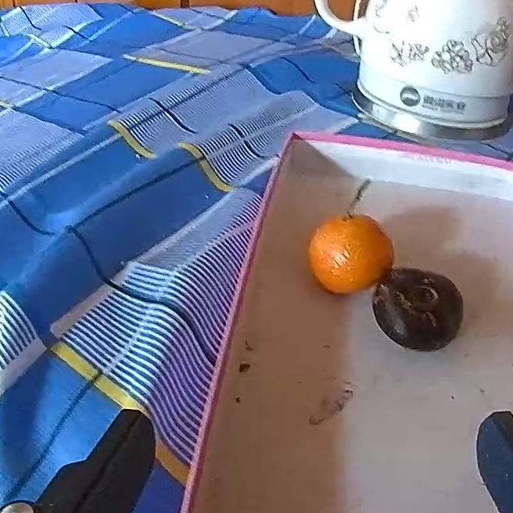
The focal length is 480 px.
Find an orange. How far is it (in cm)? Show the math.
Pixel: (349, 254)
Edges: (312, 273), (385, 233)
Apparent size = √((385 − 312)² + (273 − 233)²) = 83 px
Physical size ≈ 4.0 cm
Depth = focal length × physical size / apparent size = 480 × 4.0 / 83 = 23.1 cm
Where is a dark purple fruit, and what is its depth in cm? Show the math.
Pixel: (416, 317)
Edges: (371, 298), (462, 321)
Apparent size = √((462 − 371)² + (321 − 298)²) = 94 px
Physical size ≈ 4.3 cm
Depth = focal length × physical size / apparent size = 480 × 4.3 / 94 = 22.0 cm
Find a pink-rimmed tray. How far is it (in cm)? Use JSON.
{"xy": [232, 364], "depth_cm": 19.1}
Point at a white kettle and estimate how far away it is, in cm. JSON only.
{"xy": [435, 43], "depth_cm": 34.1}
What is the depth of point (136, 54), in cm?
51.8
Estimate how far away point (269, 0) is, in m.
0.635
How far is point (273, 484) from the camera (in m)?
0.169
